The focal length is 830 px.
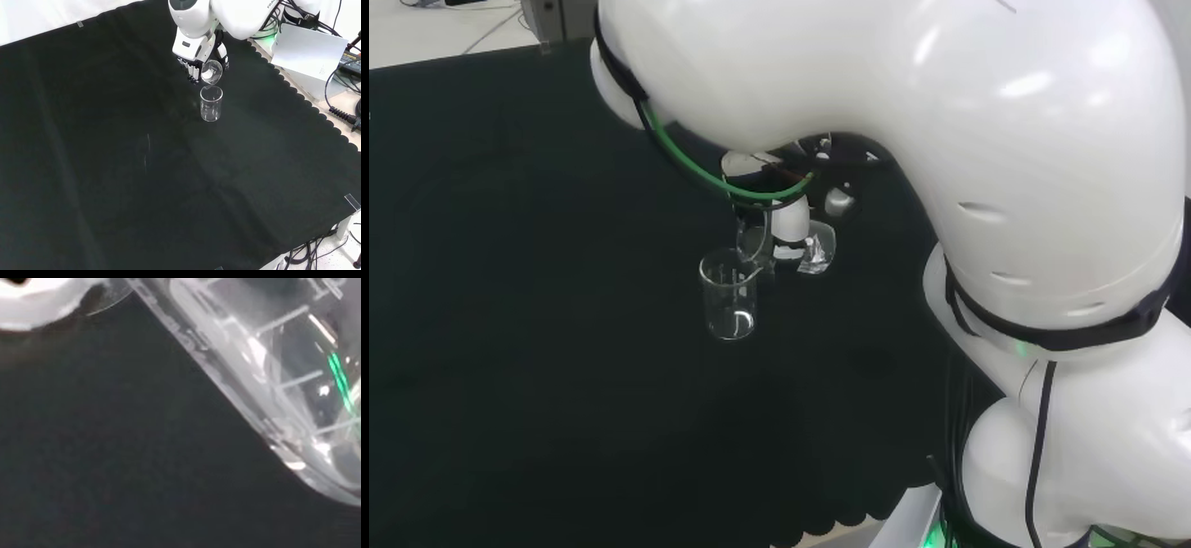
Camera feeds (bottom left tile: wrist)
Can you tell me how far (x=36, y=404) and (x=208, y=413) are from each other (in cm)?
5.0

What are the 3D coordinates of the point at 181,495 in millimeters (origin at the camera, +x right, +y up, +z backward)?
(0, -24, -237)

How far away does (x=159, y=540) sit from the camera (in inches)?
9.20

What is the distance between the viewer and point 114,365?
0.809 feet

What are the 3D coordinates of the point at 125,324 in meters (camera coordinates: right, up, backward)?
(-0.017, 0.027, -0.250)

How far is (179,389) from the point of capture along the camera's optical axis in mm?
246

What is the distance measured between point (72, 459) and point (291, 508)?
0.064 m

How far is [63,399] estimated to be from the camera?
0.795ft

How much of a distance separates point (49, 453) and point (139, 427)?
0.026m

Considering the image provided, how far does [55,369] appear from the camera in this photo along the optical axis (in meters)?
0.245

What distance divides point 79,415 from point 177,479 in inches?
1.33

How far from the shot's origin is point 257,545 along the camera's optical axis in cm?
23.5

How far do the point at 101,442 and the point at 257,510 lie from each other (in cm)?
4.9

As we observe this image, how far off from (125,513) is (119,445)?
0.065 feet

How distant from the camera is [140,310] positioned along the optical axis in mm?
251

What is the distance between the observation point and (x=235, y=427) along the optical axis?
0.244 meters

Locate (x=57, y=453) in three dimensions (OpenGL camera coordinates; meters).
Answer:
(-0.035, -0.012, -0.238)

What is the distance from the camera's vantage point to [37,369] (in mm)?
244
